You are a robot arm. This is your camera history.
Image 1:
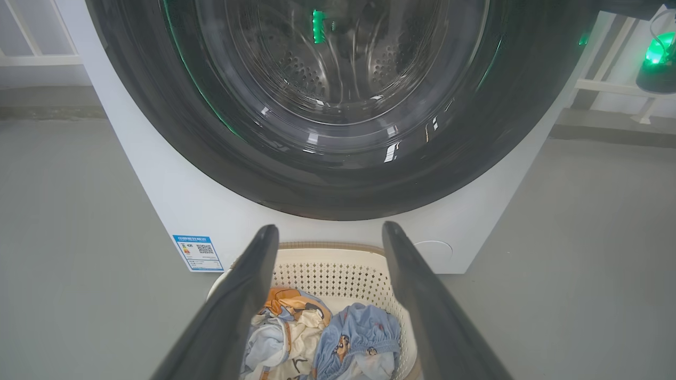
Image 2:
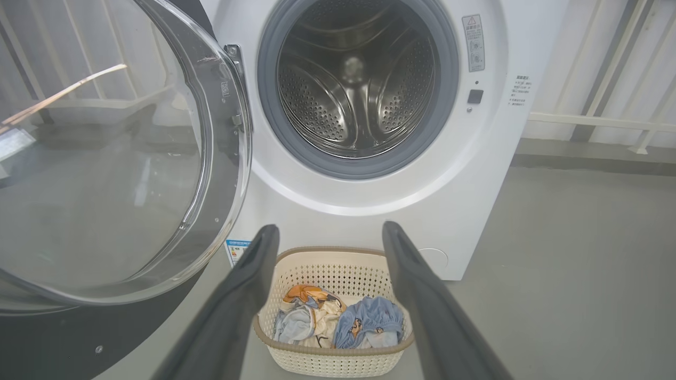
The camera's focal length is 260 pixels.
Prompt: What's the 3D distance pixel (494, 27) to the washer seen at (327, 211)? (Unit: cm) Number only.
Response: 41.4

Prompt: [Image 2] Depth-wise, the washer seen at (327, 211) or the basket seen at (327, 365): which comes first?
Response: basket

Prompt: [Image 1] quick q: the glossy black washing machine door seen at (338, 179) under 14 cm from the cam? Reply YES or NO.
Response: NO

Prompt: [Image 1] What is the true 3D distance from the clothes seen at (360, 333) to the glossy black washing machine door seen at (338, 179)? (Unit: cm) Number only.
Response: 23.9

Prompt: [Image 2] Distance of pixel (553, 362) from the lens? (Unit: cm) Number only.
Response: 51.0

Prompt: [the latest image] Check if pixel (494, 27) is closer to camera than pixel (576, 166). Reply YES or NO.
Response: YES

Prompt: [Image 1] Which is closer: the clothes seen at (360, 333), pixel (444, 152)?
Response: pixel (444, 152)

